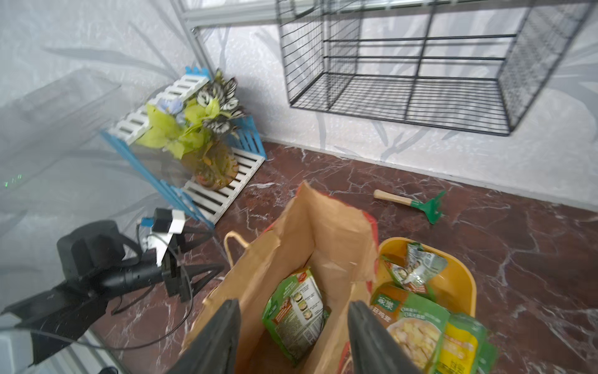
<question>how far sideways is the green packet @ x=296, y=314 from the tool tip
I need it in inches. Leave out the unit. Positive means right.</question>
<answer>0.2</answer>
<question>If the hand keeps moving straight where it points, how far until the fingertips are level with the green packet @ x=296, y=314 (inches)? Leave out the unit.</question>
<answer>7.1</answer>
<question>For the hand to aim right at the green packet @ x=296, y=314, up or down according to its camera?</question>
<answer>down</answer>
